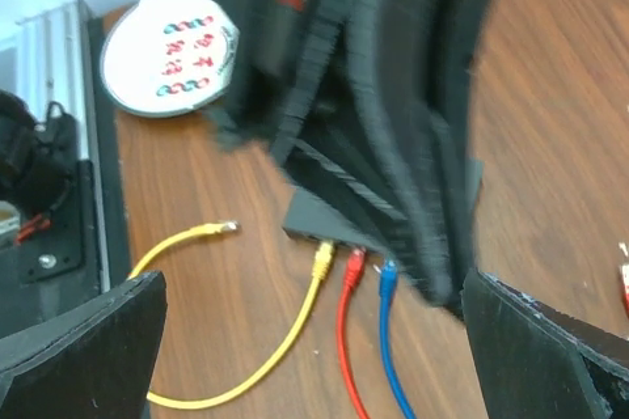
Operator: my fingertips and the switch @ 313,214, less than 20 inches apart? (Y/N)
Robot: Y
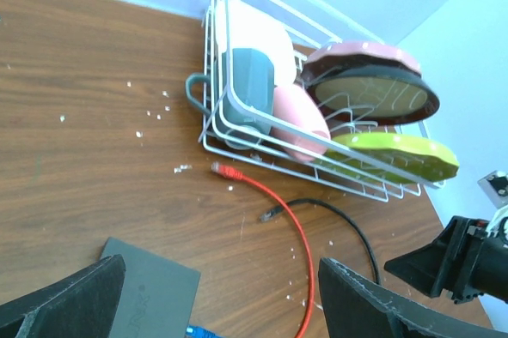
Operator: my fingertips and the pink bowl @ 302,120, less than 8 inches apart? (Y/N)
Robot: N
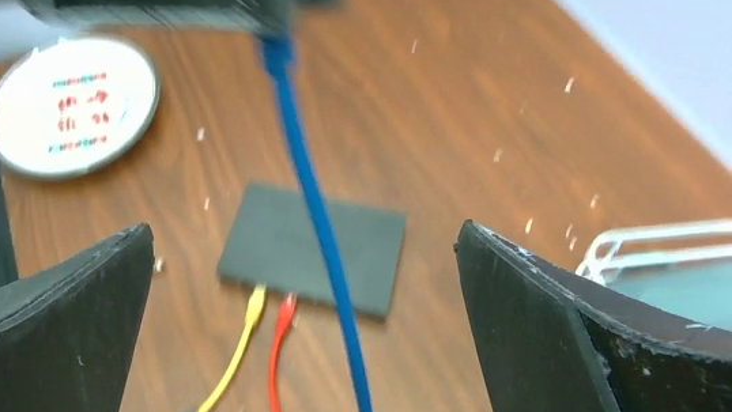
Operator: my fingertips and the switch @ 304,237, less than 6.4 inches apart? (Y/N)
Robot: N
